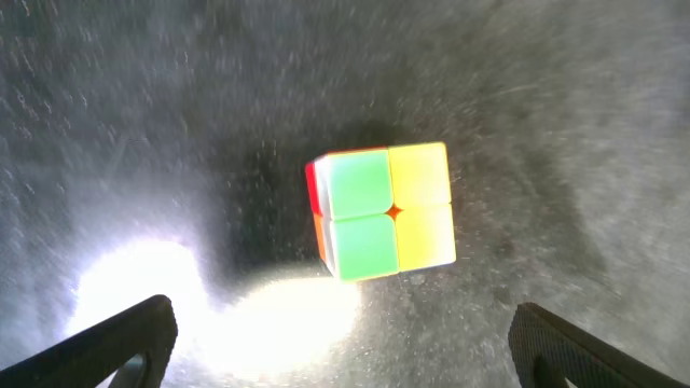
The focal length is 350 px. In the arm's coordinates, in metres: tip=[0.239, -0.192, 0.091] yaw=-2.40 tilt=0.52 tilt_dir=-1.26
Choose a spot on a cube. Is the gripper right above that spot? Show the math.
Cube: pixel (384, 211)
Going straight down, the gripper lands at: (306, 250)
Gap right in the picture ≈ 0.024 m
Gap up in the picture ≈ 0.024 m
Picture right, in the arm's axes = (cos(yaw), sin(yaw)) = (cos(-2.40), sin(-2.40)) = (-0.737, -0.675)
Picture up, in the arm's axes = (-sin(yaw), cos(yaw)) = (0.675, -0.737)
Move = gap right × picture right + gap up × picture up = 0.024 × (-0.737, -0.675) + 0.024 × (0.675, -0.737) = (-0.001, -0.034) m
New position = tip + move = (0.239, -0.192) + (-0.001, -0.034) = (0.238, -0.226) m
Length of the move = √((-0.001)² + (-0.034)²) = 0.034 m
Lined up (within 0.02 m)? 0.034 ≥ 0.02, so no
